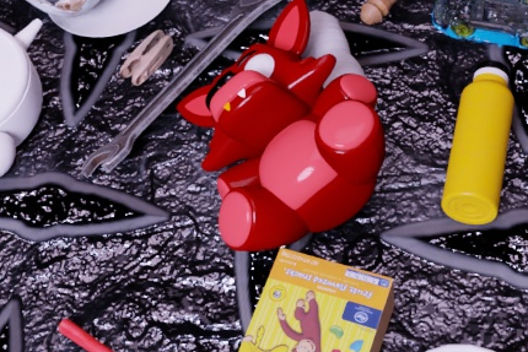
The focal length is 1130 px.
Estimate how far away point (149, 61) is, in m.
1.042
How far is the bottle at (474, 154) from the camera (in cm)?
92.0
